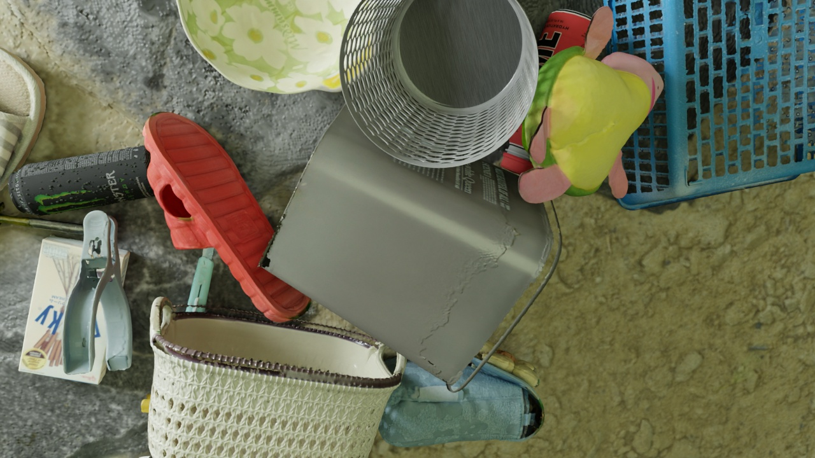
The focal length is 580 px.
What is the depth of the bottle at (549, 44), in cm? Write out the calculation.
Opposite edges: (573, 11), (509, 171)
Real size: about 18.9 cm
Size in the image = sqrt((573 - 509)^2 + (171 - 11)^2) = 172 px
Depth = focal length * real size / size in the image = 580 * 18.9 / 172 = 63.7 cm
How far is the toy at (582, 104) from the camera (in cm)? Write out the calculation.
Opposite edges: (607, 6), (536, 203)
Real size: about 20.3 cm
Size in the image = sqrt((607 - 536)^2 + (203 - 6)^2) = 209 px
Depth = focal length * real size / size in the image = 580 * 20.3 / 209 = 56.3 cm
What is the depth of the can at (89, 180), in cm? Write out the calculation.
Opposite edges: (10, 194), (147, 170)
Real size: about 13.9 cm
Size in the image = sqrt((147 - 10)^2 + (194 - 170)^2) = 139 px
Depth = focal length * real size / size in the image = 580 * 13.9 / 139 = 58.0 cm
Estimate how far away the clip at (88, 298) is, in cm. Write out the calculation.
Opposite edges: (91, 211), (90, 371)
Real size: about 16.1 cm
Size in the image = sqrt((91 - 90)^2 + (371 - 211)^2) = 160 px
Depth = focal length * real size / size in the image = 580 * 16.1 / 160 = 58.4 cm
